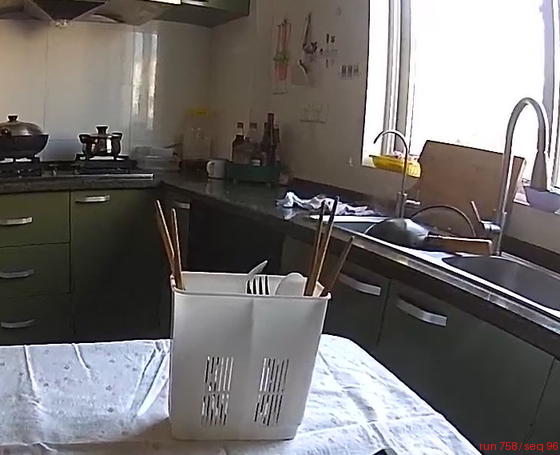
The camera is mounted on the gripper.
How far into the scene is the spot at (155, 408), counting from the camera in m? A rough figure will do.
0.5 m.
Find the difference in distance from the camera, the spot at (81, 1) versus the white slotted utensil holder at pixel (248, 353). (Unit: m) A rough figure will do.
1.5 m.
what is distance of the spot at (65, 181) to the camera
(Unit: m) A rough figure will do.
1.8 m.
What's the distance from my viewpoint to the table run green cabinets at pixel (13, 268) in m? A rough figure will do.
1.8 m.
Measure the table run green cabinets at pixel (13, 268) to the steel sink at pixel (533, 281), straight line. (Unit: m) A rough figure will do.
1.8 m.
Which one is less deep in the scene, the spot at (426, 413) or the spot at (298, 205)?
The spot at (426, 413).
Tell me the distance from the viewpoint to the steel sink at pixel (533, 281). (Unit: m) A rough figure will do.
1.2 m.
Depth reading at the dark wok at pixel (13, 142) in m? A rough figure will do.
1.8 m.
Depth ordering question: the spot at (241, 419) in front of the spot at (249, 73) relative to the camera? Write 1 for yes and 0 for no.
1
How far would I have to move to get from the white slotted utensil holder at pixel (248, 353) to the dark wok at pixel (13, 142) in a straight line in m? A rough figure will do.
1.8 m.
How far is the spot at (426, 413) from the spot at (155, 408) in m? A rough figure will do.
0.3 m.
